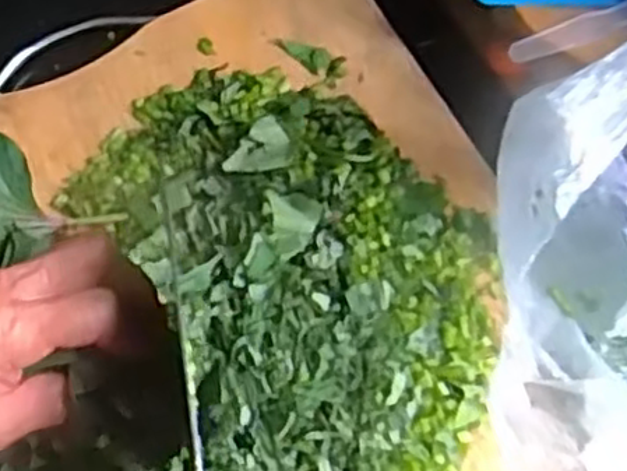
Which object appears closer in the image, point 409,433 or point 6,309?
point 6,309

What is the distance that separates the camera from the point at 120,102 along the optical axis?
1.525ft

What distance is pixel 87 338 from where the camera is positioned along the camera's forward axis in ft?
1.05

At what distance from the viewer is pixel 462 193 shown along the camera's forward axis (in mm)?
472

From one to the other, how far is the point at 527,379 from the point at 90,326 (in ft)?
0.52

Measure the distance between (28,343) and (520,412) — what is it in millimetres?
175

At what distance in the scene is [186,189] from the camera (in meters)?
0.43

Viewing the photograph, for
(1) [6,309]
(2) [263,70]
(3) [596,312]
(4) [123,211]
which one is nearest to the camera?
(1) [6,309]

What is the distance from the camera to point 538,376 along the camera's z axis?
32.7cm

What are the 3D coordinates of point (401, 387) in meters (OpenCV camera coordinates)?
(0.037, 0.066, 0.395)

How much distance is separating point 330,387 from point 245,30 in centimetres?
21.3

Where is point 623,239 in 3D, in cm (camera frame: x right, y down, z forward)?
(12.1, 0.2, 36.7)

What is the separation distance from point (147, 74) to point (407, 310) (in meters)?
0.19

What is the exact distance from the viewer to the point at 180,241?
42.5cm

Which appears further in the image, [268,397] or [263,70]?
[263,70]

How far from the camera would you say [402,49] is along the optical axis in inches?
19.45

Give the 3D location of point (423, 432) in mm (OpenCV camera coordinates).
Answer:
(49, 88, 409)

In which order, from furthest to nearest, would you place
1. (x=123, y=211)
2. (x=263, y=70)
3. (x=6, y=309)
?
1. (x=263, y=70)
2. (x=123, y=211)
3. (x=6, y=309)

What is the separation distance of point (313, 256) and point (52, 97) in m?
0.17

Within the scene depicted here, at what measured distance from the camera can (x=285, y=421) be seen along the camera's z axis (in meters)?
0.38

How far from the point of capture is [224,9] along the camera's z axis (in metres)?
0.49

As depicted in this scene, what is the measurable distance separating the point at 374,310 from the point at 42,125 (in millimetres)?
199

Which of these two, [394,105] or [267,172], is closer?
[267,172]
